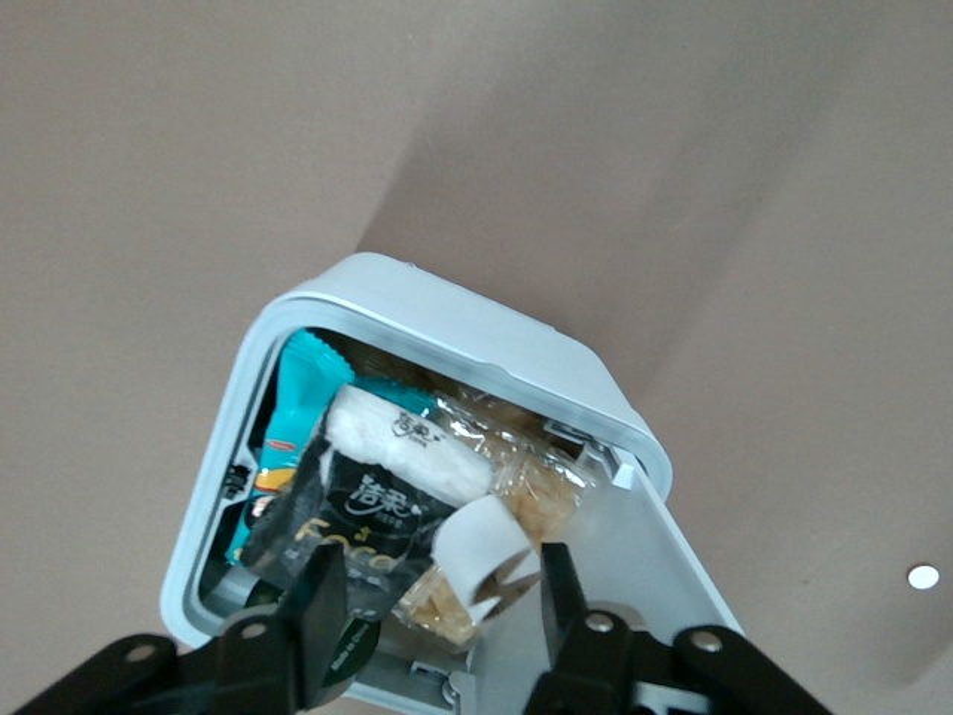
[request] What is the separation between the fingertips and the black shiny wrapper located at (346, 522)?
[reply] 3 cm
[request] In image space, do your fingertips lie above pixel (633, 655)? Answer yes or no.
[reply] yes
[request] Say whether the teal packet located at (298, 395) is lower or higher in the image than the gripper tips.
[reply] higher
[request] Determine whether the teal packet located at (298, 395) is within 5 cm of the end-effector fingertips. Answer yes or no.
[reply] no
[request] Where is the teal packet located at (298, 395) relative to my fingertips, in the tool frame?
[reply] 5 cm to the left, 5 cm up, 3 cm forward
